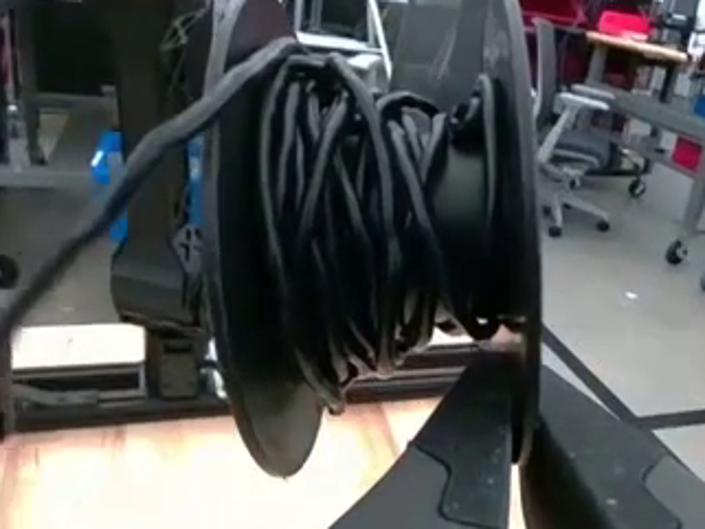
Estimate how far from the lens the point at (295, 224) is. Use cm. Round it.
around 11 cm
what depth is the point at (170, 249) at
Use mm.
around 596 mm
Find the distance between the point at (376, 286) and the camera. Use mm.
around 110 mm
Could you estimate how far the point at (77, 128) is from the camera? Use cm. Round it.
around 303 cm
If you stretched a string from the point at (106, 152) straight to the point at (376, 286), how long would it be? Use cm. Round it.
around 215 cm
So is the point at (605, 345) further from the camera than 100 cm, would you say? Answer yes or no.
yes
